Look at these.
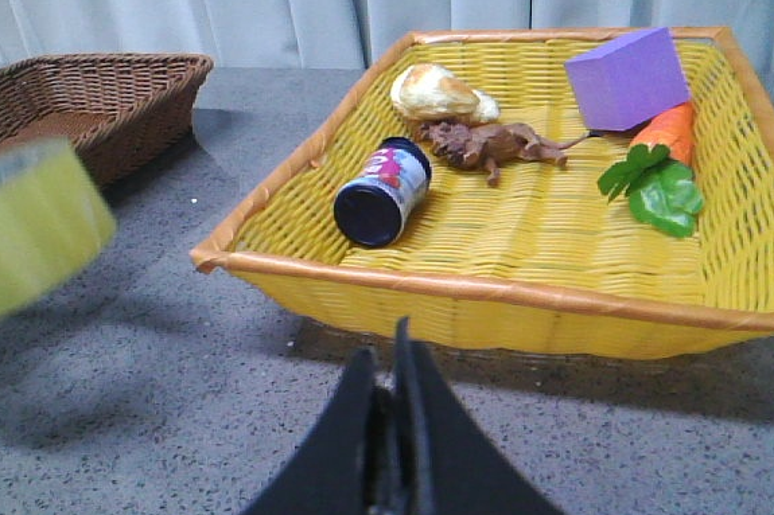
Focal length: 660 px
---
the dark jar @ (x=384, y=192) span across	42 mm
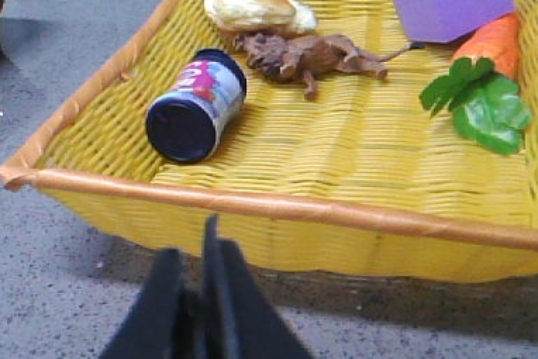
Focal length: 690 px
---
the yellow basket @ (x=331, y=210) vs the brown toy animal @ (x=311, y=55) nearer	the yellow basket
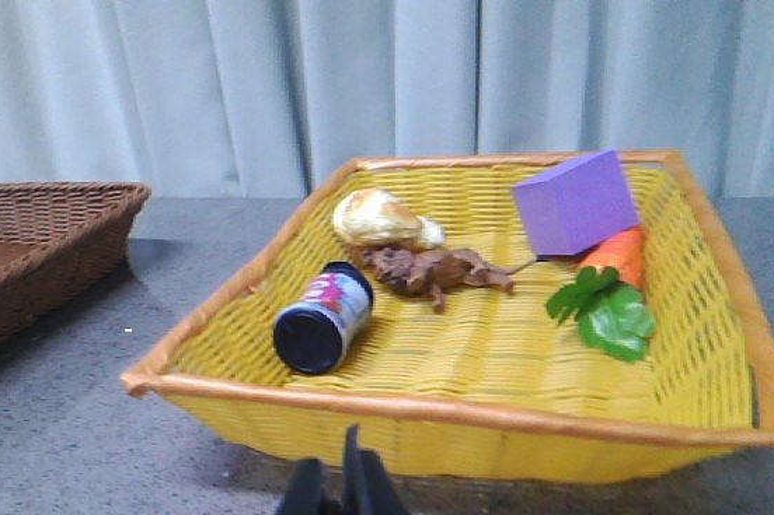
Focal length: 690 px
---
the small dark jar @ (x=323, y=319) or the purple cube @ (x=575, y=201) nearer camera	the small dark jar
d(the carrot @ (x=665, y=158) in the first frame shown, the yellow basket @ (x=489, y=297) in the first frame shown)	222 mm
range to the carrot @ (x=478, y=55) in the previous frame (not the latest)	447 mm
